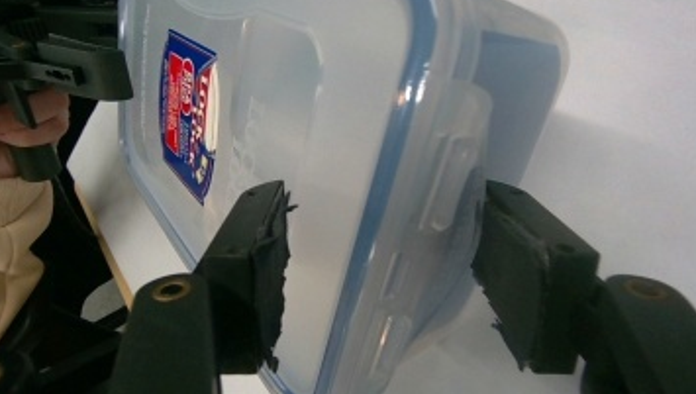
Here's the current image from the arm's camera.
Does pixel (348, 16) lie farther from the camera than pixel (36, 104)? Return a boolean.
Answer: False
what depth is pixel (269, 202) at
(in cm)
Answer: 8.3 centimetres
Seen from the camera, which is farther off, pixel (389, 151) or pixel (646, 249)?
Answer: Pixel (646, 249)
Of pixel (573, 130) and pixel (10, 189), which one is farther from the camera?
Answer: Pixel (10, 189)
